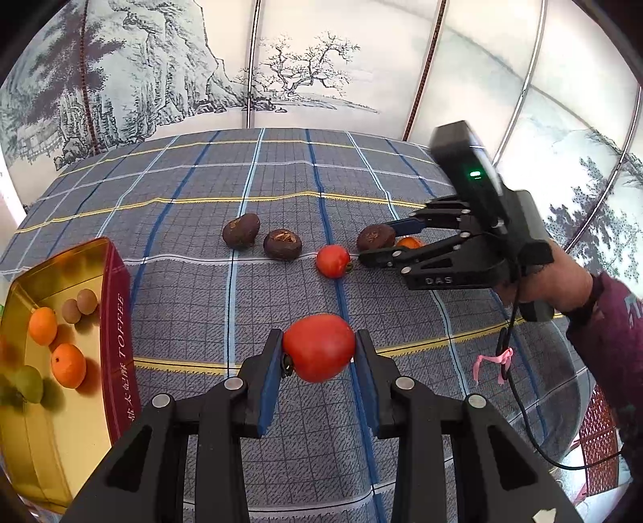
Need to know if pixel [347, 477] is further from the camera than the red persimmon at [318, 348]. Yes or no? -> yes
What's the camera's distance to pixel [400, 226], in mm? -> roughly 251 millimeters
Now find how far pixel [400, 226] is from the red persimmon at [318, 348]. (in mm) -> roughly 189 millimeters
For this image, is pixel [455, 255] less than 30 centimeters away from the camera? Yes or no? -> yes
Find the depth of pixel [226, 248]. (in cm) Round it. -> roughly 24 centimeters
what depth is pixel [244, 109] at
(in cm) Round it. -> roughly 56 centimeters
